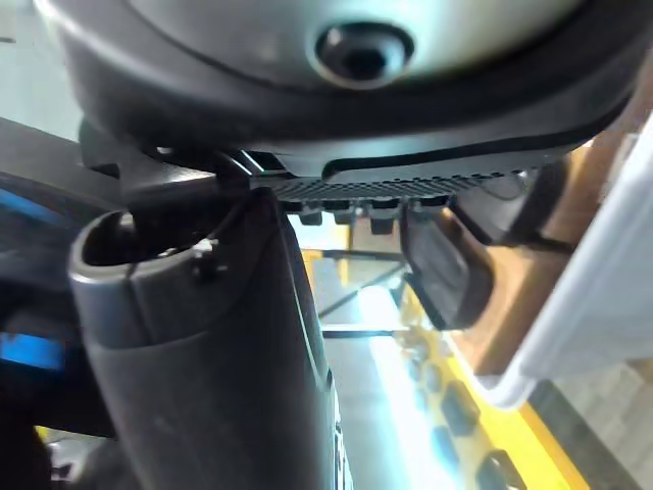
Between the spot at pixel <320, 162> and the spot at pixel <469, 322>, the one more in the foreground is the spot at pixel <320, 162>.
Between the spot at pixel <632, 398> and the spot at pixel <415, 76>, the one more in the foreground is the spot at pixel <415, 76>.
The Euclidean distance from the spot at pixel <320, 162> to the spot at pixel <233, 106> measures 2.2 centimeters.
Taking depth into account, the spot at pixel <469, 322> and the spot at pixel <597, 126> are 44.7 centimeters apart.
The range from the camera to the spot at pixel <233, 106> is 5.1 centimeters.
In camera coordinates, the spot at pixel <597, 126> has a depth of 6.1 centimeters.
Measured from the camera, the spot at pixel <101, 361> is 5.0 centimeters away.
